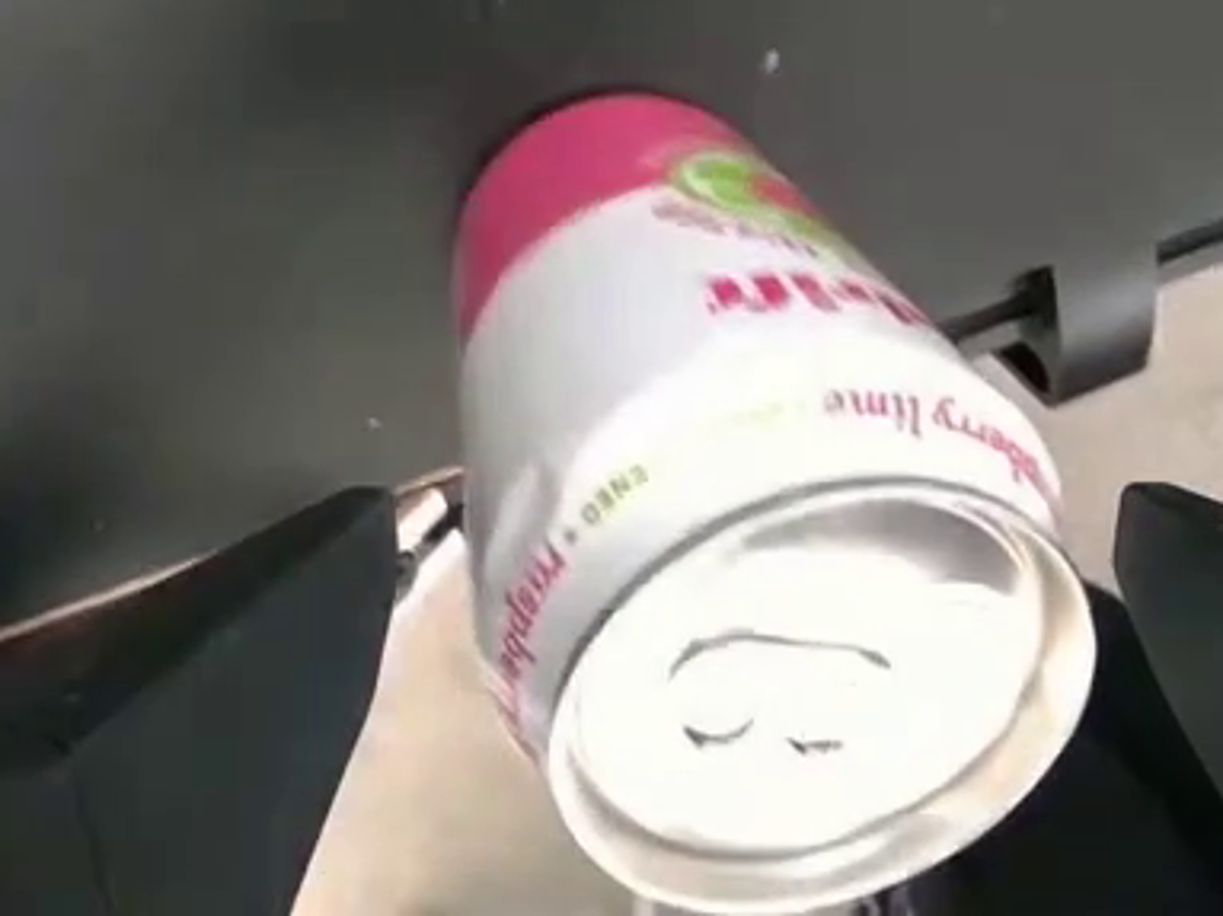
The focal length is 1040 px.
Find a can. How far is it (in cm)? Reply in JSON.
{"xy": [783, 623], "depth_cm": 10.0}
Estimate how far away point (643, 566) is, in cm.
9.6
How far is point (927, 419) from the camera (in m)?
0.103
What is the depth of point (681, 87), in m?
0.191
